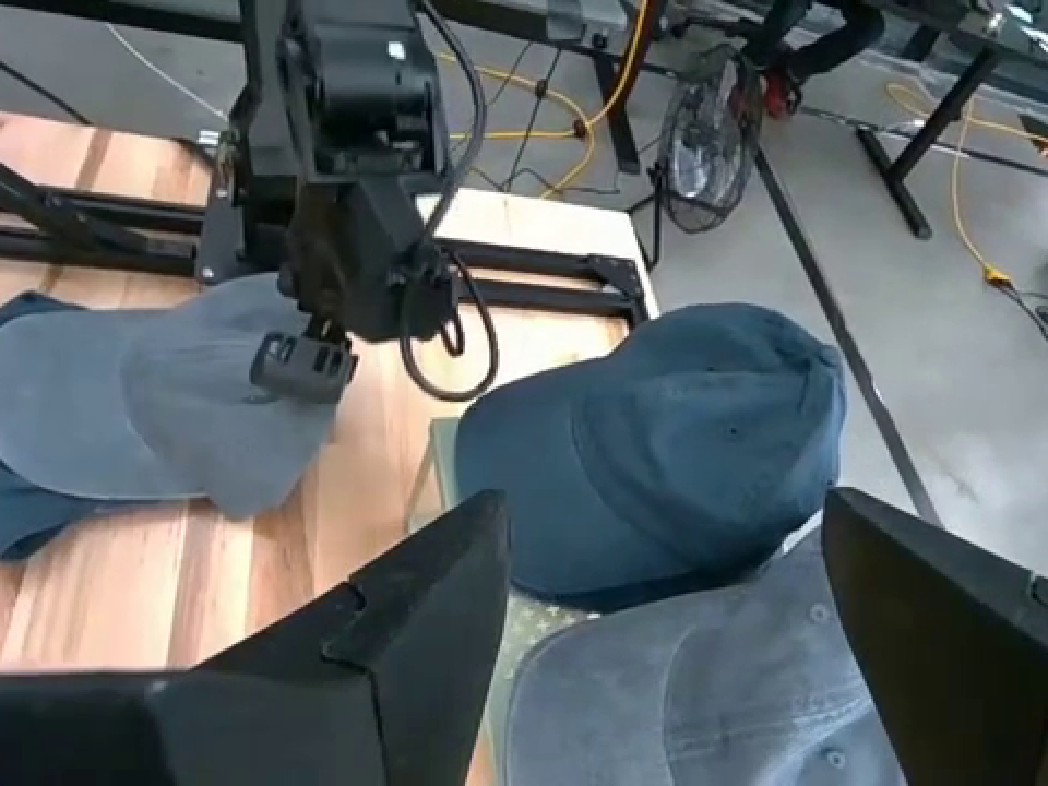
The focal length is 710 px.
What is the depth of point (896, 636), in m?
0.085
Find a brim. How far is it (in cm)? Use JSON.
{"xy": [57, 422], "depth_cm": 46.7}
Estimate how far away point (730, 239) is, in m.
2.555
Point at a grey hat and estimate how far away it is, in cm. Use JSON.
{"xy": [129, 415], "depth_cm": 48.8}
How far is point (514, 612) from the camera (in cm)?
40.3
